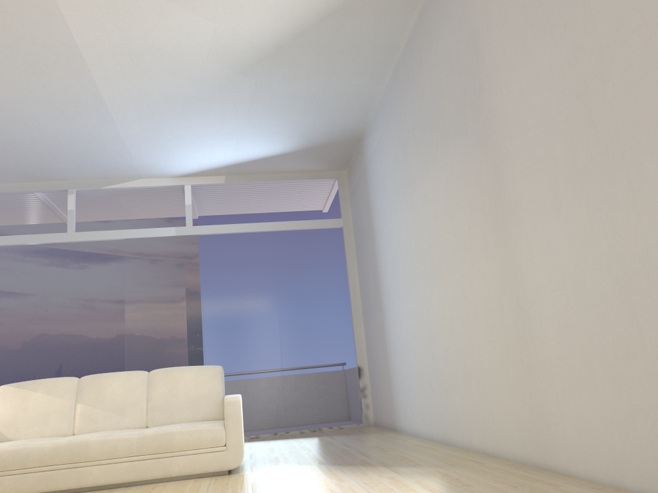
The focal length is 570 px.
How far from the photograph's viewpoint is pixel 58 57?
197 inches

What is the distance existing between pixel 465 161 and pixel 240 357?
456 centimetres

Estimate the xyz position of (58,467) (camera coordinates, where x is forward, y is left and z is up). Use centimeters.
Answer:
(407, 193, -158)

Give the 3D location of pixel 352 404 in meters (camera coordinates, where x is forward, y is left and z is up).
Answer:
(7.57, -0.31, -2.10)

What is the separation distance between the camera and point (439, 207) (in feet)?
15.2

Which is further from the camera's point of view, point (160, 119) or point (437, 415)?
point (160, 119)

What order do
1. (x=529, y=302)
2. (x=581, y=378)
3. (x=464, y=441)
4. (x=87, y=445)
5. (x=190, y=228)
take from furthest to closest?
(x=190, y=228) > (x=464, y=441) > (x=87, y=445) > (x=529, y=302) > (x=581, y=378)

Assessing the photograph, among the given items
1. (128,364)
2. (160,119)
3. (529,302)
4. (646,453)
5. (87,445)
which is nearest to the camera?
(646,453)

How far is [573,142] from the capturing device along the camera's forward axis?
2.76 m

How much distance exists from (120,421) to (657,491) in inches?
153

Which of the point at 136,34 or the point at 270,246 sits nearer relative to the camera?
the point at 136,34

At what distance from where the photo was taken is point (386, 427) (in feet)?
22.4

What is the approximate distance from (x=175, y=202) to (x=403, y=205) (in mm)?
4398

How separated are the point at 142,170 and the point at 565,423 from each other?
6245mm

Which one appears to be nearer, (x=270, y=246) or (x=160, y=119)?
(x=160, y=119)

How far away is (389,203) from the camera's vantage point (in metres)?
6.14

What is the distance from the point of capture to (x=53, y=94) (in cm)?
556

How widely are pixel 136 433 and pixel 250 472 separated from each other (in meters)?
0.90

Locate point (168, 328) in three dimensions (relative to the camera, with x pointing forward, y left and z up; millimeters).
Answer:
(7475, 2103, -1083)

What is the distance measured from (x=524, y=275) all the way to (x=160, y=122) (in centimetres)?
455

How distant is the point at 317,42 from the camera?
5142mm

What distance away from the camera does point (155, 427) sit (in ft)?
14.4

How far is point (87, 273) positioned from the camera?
41.9 ft
